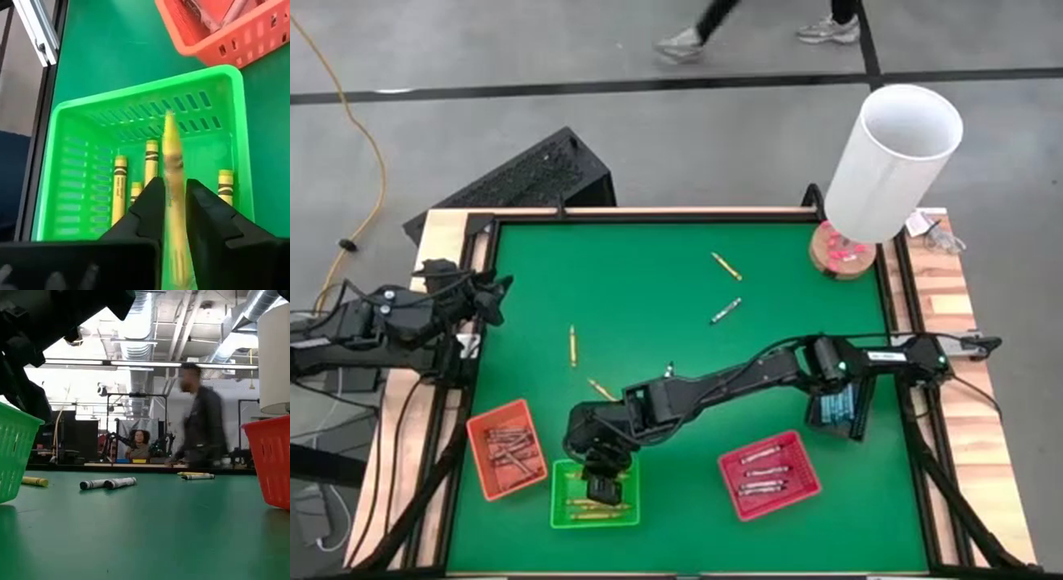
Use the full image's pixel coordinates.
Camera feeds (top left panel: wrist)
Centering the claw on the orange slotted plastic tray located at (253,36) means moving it 4.3 centimetres to the right and 6.1 centimetres up.
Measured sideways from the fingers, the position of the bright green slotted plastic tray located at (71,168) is 6.0 centimetres to the left.
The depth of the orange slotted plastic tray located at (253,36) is 13.7 centimetres.
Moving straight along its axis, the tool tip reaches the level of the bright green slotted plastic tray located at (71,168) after 5.2 centimetres.
